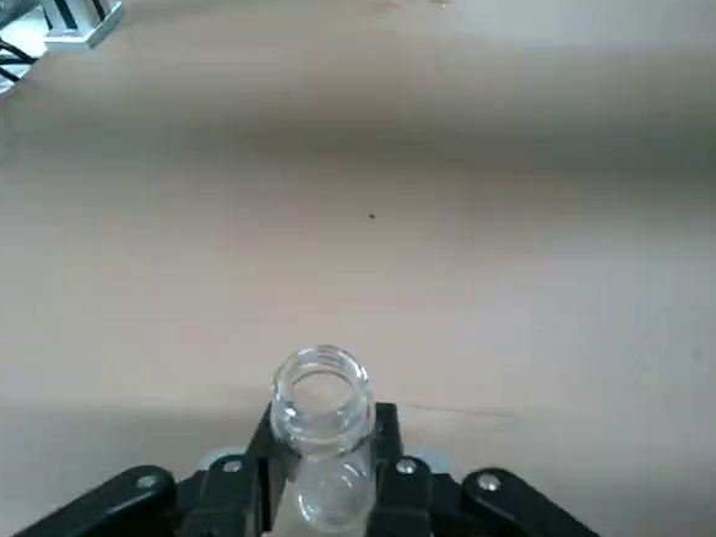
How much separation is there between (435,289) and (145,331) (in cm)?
14.6

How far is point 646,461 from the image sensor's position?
0.607ft

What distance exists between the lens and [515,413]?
20.0 centimetres

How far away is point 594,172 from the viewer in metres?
0.295

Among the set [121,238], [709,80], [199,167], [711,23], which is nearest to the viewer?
[121,238]

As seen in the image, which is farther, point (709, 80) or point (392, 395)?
point (709, 80)

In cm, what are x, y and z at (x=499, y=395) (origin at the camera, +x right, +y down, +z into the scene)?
(6.1, 5.5, 20.5)

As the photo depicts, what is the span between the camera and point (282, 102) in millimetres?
357

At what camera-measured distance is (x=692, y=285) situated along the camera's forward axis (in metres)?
0.238

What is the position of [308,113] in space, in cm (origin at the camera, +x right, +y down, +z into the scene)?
(-3.6, -11.3, 34.6)

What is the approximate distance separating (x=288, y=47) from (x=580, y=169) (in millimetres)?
263

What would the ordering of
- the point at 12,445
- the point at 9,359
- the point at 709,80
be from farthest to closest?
the point at 709,80 > the point at 9,359 > the point at 12,445

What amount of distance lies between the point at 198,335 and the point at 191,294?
0.085ft

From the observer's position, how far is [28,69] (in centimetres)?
40.3

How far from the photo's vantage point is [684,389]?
0.204 m

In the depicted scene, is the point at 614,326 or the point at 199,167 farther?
the point at 199,167

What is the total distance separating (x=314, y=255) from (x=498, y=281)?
9.8 centimetres

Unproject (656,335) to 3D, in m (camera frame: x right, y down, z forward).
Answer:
(0.140, 0.031, 0.221)

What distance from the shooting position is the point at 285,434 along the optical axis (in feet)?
0.422

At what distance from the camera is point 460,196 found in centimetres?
28.5

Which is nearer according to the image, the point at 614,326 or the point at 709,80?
the point at 614,326

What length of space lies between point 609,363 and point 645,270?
0.210ft

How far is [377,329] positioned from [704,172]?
0.232 m
